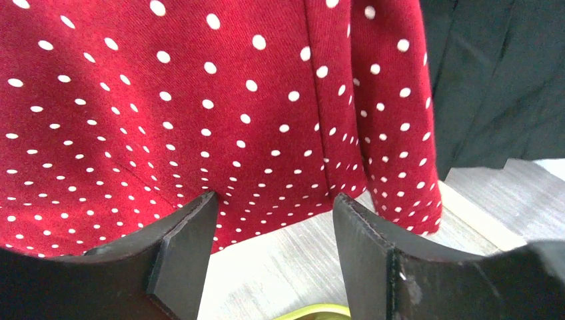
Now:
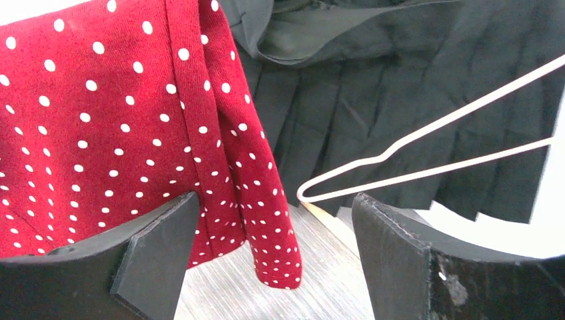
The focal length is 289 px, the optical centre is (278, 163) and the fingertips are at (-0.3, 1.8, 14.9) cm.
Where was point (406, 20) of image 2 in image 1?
out of view
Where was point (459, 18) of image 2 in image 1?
out of view
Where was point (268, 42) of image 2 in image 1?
out of view
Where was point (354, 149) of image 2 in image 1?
[473, 96]
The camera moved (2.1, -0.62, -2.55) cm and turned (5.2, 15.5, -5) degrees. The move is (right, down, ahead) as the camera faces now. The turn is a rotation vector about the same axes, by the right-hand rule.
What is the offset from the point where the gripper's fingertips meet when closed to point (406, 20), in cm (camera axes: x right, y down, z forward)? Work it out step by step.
Same point in image 1: out of view, so can't triangulate
Depth: about 23.0 cm
Right of the camera = (x - centre x) * depth / focal length = (406 - 278) * 23.0 / 289 = 10.2 cm
Down from the camera = (y - centre y) * depth / focal length = (20 - 163) * 23.0 / 289 = -11.4 cm
Offset = (right, down, depth) - fingertips = (10.2, -11.4, 23.0) - (-0.3, 1.8, 14.9) = (10.5, -13.2, 8.1) cm
Between the fingers? no
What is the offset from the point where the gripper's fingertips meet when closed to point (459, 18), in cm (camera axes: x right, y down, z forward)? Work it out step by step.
Same point in image 1: out of view, so can't triangulate
Depth: about 22.9 cm
Right of the camera: about 14.5 cm
Down from the camera: about -11.7 cm
Offset = (right, down, depth) - fingertips = (14.5, -11.7, 22.9) - (-0.3, 1.8, 14.9) = (14.8, -13.5, 8.0) cm
Between the fingers? no
